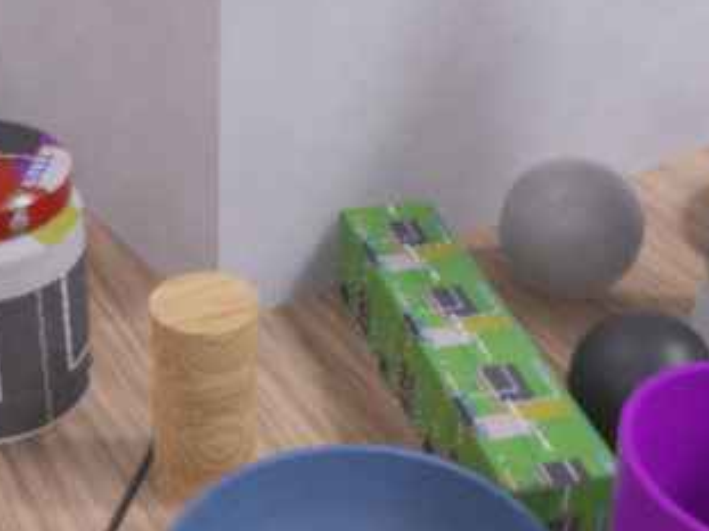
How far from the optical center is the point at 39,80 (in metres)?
0.596

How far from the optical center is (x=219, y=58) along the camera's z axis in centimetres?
44.9

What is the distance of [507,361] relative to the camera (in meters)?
0.442

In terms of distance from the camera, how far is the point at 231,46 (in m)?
0.450

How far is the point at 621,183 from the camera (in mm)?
526

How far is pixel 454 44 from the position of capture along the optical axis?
52.7cm
